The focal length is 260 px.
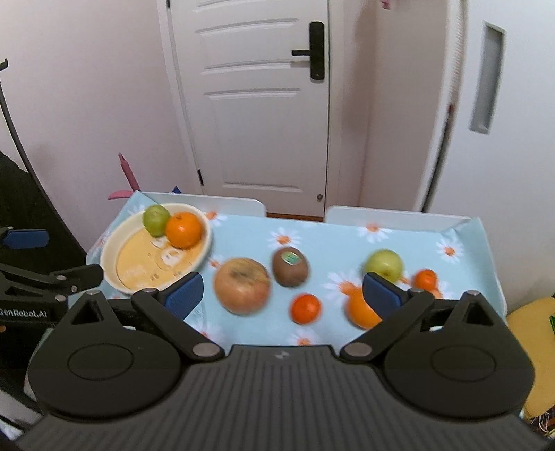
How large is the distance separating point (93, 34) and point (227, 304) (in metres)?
1.06

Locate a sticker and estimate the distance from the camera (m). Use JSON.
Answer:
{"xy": [289, 256], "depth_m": 0.347}

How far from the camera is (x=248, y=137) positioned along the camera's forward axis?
4.376 ft

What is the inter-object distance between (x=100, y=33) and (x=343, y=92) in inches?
43.16

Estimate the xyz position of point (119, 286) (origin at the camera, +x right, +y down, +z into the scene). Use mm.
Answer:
(-240, 109, 320)

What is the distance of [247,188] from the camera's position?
155.9 centimetres

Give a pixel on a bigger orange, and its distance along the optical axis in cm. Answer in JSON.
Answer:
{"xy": [361, 311], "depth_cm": 27.7}

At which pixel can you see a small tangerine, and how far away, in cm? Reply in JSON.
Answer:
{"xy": [305, 308], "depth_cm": 29.3}

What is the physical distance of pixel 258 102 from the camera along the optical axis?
1197 mm

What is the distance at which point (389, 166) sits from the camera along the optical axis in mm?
722

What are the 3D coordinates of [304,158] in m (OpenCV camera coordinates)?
(0.126, -0.295, 1.352)

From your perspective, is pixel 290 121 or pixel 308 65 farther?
pixel 290 121

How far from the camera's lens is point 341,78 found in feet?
3.40

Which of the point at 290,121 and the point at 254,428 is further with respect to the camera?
the point at 290,121

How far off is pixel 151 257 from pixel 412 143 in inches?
22.04

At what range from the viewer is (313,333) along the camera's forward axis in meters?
0.29

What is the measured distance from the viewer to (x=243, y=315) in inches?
12.60

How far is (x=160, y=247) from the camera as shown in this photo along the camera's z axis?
0.41 meters

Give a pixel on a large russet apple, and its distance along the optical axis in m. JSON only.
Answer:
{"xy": [242, 285], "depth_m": 0.286}

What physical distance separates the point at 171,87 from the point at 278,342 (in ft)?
4.47

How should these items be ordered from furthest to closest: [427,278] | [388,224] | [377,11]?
1. [377,11]
2. [388,224]
3. [427,278]
